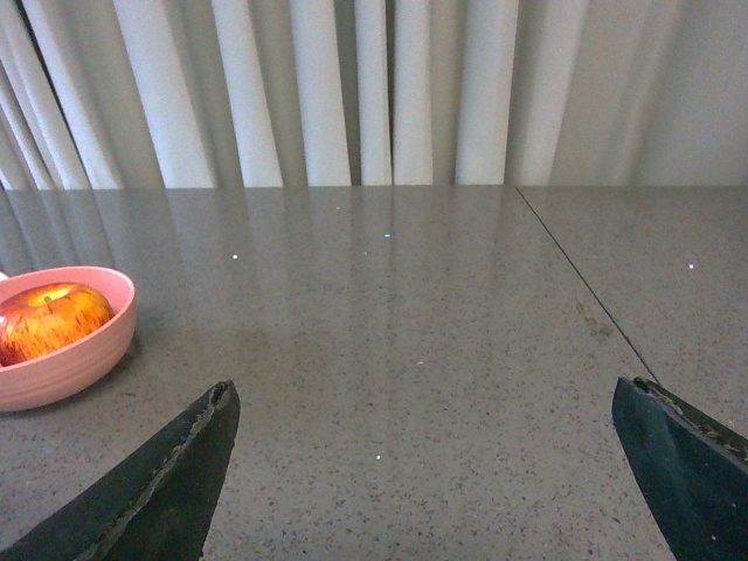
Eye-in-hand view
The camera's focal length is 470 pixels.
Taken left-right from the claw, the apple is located 0.213 meters to the left.
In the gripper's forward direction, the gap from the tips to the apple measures 0.161 meters.
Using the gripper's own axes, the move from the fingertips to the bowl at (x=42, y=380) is 0.195 meters to the left, 0.106 meters down and 0.121 meters forward.
